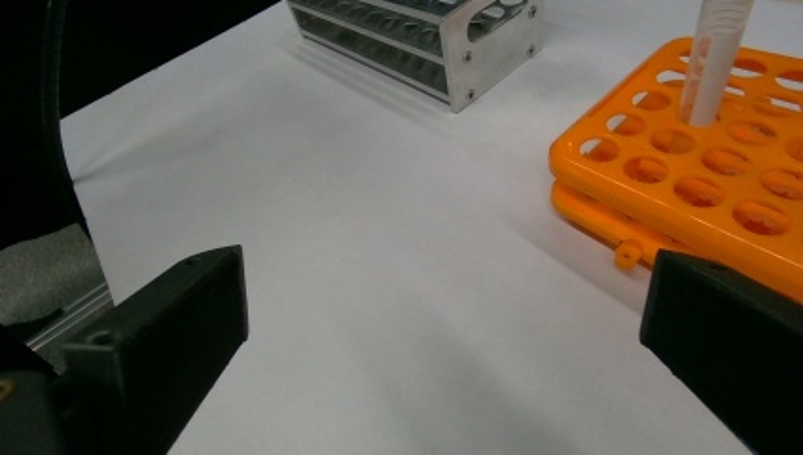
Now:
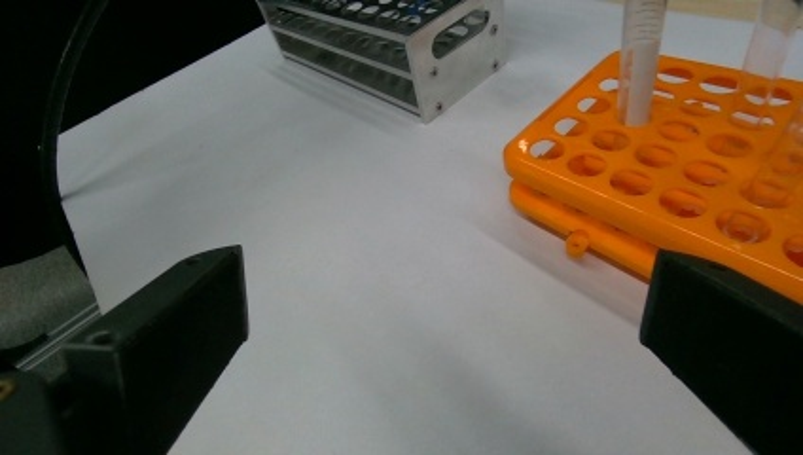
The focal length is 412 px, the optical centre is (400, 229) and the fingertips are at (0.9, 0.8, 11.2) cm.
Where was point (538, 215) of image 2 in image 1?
[583, 219]
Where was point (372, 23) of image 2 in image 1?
[402, 2]
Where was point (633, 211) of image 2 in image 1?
[700, 224]
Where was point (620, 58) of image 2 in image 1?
[689, 48]
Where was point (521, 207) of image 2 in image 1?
[563, 210]
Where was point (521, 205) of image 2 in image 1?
[563, 208]
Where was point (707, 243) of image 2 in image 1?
[787, 264]
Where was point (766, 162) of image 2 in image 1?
out of view
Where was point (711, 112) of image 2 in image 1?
[789, 112]
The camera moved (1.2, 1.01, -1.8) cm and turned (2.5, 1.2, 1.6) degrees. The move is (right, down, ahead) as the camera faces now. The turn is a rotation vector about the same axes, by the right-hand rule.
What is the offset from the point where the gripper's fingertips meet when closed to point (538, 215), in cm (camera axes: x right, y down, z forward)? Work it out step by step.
In image 1: (583, 219)
Lens distortion: small
Without the rotation = (583, 219) rotated by (-2.5, -1.2, -1.6) degrees = (573, 232)
Disparity in x = 573 − 538 = 35 px
Pixels from centre = 573 − 400 = 173 px
Depth = (focal length × move right − pixels from centre × move ahead) / disparity = (412 × 1.2 − 173 × (-1.8)) / 35 = (494.4 − (-311.4)) / 35 = 805.8 / 35 = 23.0 cm
Right of the camera = (x − centre x) × depth / focal length = (538 − 400) × 23.0 / 412 = 7.7 cm
Down from the camera = (y − centre y) × depth / focal length = (215 − 229) × 23.0 / 412 = -0.8 cm
Offset = (right, down, depth) − fingertips = (7.7, -0.8, 23.0) − (0.9, 0.8, 11.2) = (6.8, -1.6, 11.8) cm
Between the fingers? no
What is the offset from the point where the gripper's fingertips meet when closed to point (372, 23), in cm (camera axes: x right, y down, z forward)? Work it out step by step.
In image 1: (402, 2)
Lens distortion: small, but there's too little parallax to triangulate reliably
Depth by eye ≈ 30.9 cm
Right of the camera = (x − centre x) × depth / focal length = (372 − 400) × 30.9 / 412 = -2.1 cm
Down from the camera = (y − centre y) × depth / focal length = (23 − 229) × 30.9 / 412 = -15.4 cm
Offset = (right, down, depth) − fingertips = (-2.1, -15.4, 30.9) − (0.9, 0.8, 11.2) = (-3.0, -16.2, 19.7) cm
Between the fingers? no
